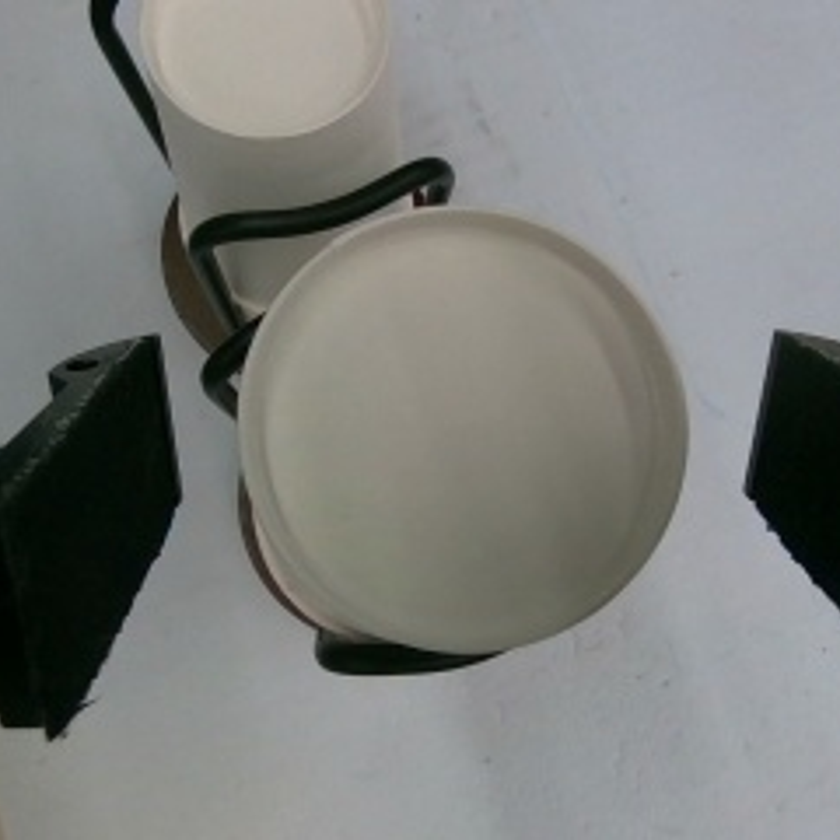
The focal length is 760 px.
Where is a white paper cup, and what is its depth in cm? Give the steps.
Pixel: (460, 404)
Endpoints: (462, 211), (462, 652)
Size in pixels = 652 − 211 = 441 px
True size ≈ 6.2 cm
Depth = focal length × true size / size in pixels = 760 × 6.2 / 441 = 10.7 cm
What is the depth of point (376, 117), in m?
0.172
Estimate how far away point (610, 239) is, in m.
0.317
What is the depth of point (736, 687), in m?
0.290
